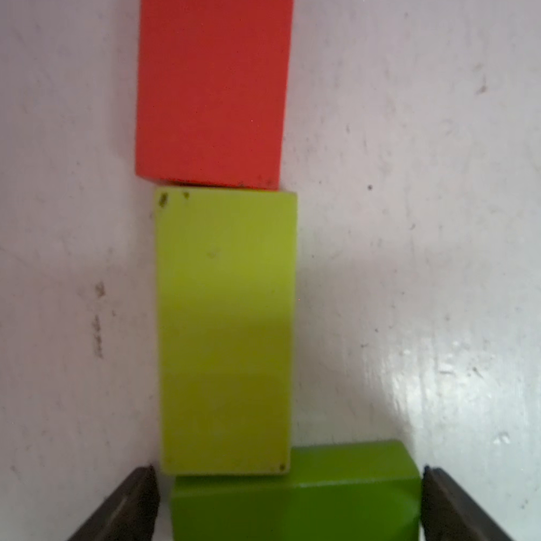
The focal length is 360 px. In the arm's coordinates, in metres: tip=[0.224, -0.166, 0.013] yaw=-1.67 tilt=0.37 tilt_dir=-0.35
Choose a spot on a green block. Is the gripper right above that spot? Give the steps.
Green block: pixel (313, 529)
Where the gripper would land: (284, 489)
Gap right in the picture ≈ 0.006 m
Gap up in the picture ≈ -0.002 m
Picture right, in the arm's axes = (cos(yaw), sin(yaw)) = (cos(-1.67), sin(-1.67)) = (-0.099, -0.995)
Picture up, in the arm's axes = (-sin(yaw), cos(yaw)) = (0.995, -0.099)
Move = gap right * picture right + gap up * picture up = 0.006 * (-0.099, -0.995) + (-0.002) * (0.995, -0.099) = (-0.003, -0.006) m
Goal = tip + move = (0.224, -0.166) + (-0.003, -0.006) = (0.221, -0.172) m
Length of the move = sqrt((-0.003)^2 + (-0.006)^2) = 0.007 m
Lined up (within 0.02 m)? 0.007 < 0.02, so yes
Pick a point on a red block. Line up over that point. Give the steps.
Red block: pixel (216, 15)
Where the gripper would land: (284, 489)
Gap right in the picture ≈ -0.014 m
Gap up in the picture ≈ 0.100 m
Picture right, in the arm's axes = (cos(yaw), sin(yaw)) = (cos(-1.67), sin(-1.67)) = (-0.099, -0.995)
Picture up, in the arm's axes = (-sin(yaw), cos(yaw)) = (0.995, -0.099)
Move = gap right * picture right + gap up * picture up = -0.014 * (-0.099, -0.995) + 0.100 * (0.995, -0.099) = (0.101, 0.004) m
Goal = tip + move = (0.224, -0.166) + (0.101, 0.004) = (0.325, -0.162) m
Length of the move = sqrt(0.101^2 + 0.004^2) = 0.101 m
Lined up already (within 0.02 m)? 0.101 >= 0.02, so no
